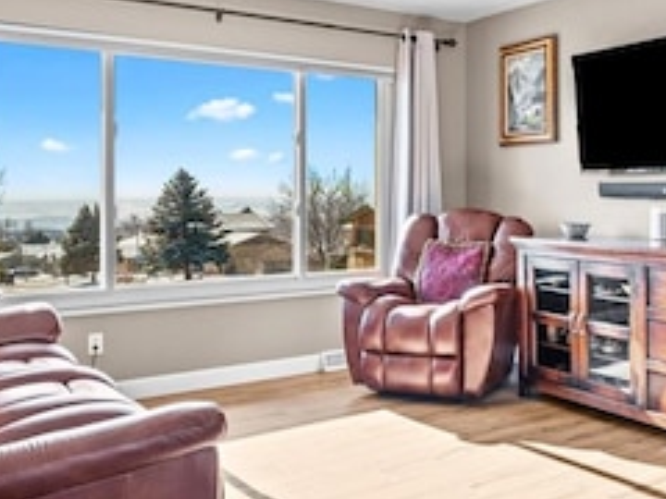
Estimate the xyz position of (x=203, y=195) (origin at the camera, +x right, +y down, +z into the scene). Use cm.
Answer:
(-73, -35, 518)

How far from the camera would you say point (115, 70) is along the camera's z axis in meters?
4.86

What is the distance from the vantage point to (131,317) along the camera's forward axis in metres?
4.86

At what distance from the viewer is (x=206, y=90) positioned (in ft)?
16.9

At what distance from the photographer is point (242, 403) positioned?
467 cm

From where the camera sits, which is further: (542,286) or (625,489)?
(542,286)

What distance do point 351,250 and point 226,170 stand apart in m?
0.98

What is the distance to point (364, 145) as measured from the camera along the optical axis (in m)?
5.60

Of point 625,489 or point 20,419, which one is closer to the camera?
point 20,419

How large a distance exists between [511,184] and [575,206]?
0.67 m

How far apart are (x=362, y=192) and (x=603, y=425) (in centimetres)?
242

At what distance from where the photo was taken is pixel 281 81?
208 inches

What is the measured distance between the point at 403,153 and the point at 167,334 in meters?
1.84

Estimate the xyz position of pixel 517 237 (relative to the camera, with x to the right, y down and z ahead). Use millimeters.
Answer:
(1145, -80, 4769)

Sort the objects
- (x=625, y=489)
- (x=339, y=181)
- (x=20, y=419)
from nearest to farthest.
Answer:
(x=20, y=419) → (x=625, y=489) → (x=339, y=181)

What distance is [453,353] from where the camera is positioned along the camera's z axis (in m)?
4.34

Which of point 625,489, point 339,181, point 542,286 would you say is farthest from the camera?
point 339,181

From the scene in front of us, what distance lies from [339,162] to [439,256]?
1.05 m

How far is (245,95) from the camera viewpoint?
523cm

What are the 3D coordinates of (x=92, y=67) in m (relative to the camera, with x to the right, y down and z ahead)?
(-1.27, -1.03, 4.83)

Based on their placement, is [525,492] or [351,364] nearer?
[525,492]

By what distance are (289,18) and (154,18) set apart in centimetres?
81

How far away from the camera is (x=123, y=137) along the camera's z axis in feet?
16.2
